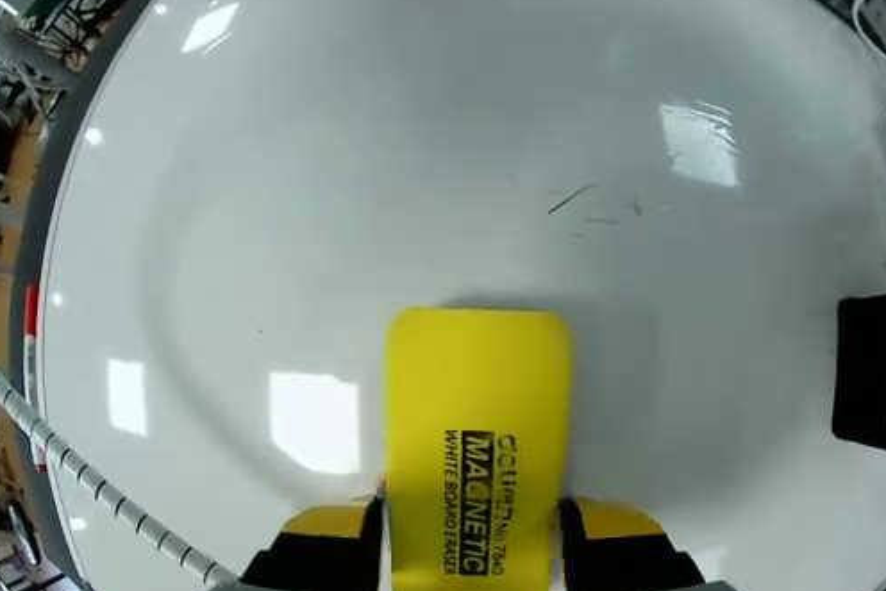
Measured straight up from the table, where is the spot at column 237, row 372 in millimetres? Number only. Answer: 0
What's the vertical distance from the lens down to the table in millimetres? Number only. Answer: 123
